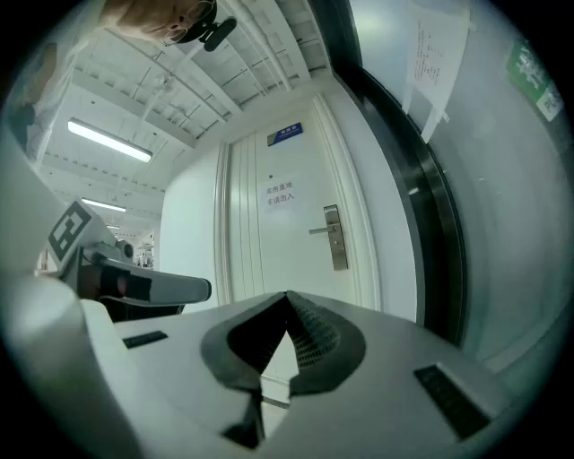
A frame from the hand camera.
From this vantage point, how far off is the lock plate at x=334, y=237 (mm)?
Answer:
665 mm.
the depth at the spot at pixel x=323, y=205 (mm)?
Answer:
727 mm.
Estimate the camera's range to the spot at pixel x=298, y=234. I need it in mm.
Answer:
760 mm.
